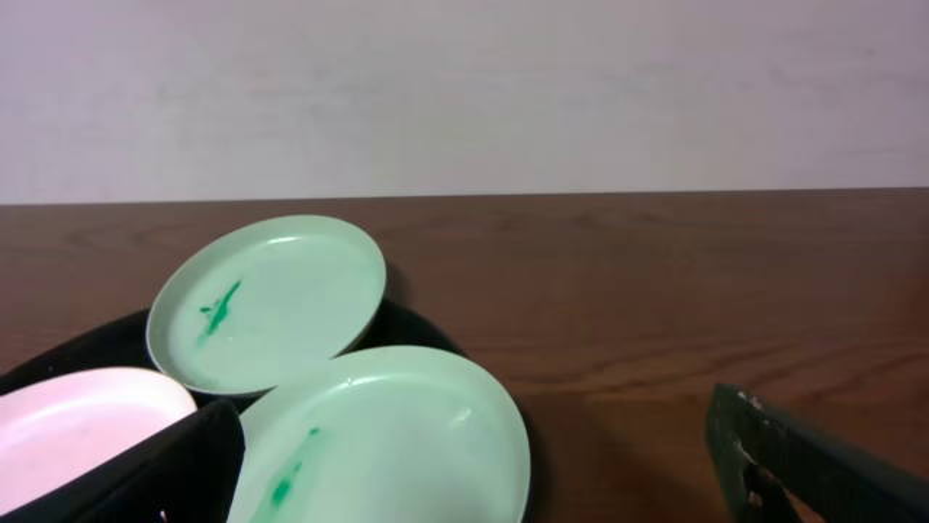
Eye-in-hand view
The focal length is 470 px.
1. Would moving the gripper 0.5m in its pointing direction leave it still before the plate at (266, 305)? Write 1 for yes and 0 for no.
0
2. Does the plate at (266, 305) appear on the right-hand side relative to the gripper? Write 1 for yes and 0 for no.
0
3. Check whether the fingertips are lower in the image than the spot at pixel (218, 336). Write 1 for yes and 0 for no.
1
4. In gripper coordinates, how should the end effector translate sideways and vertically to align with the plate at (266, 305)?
left 0.160m, then down 0.122m
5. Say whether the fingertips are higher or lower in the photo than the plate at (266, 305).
lower
